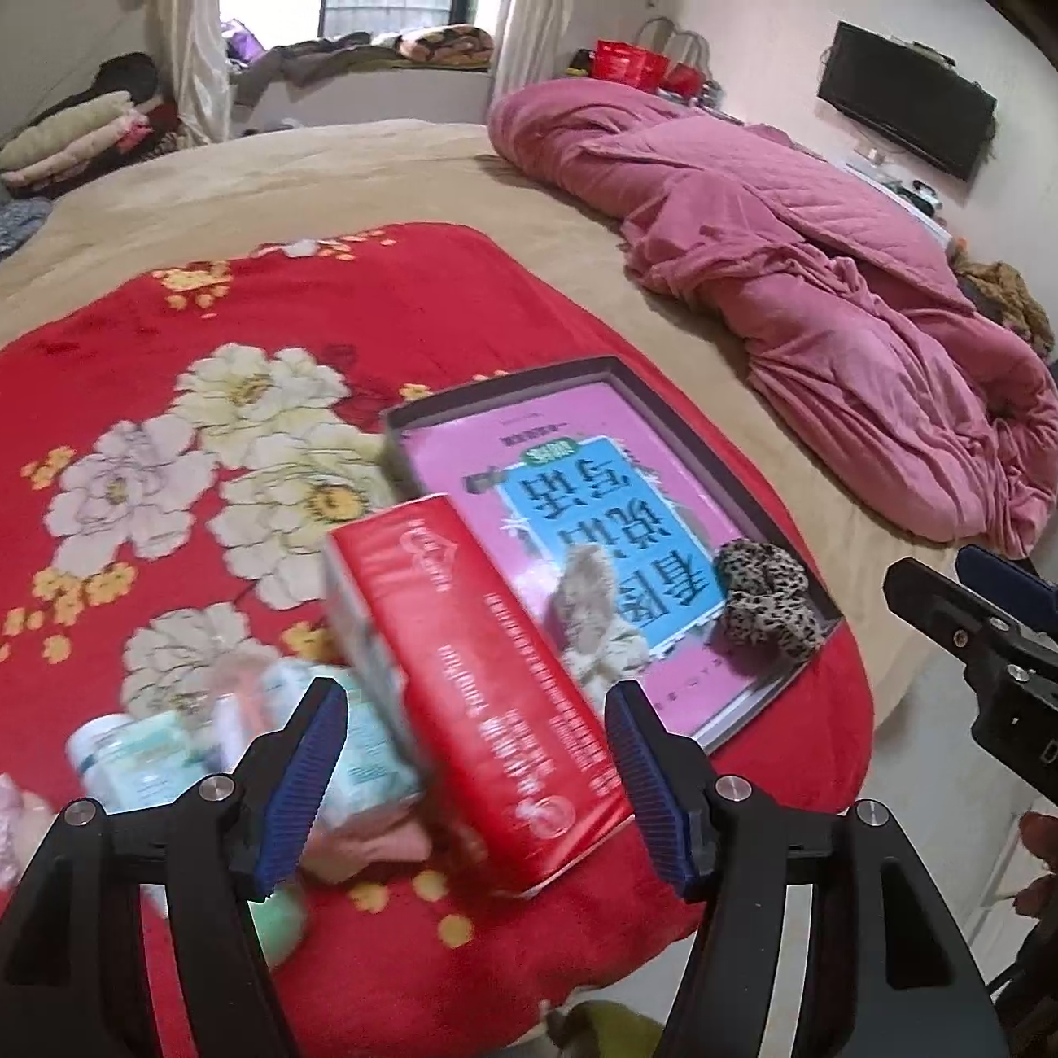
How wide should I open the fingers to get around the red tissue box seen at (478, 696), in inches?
3.0
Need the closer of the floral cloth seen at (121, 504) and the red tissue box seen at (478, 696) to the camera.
red tissue box
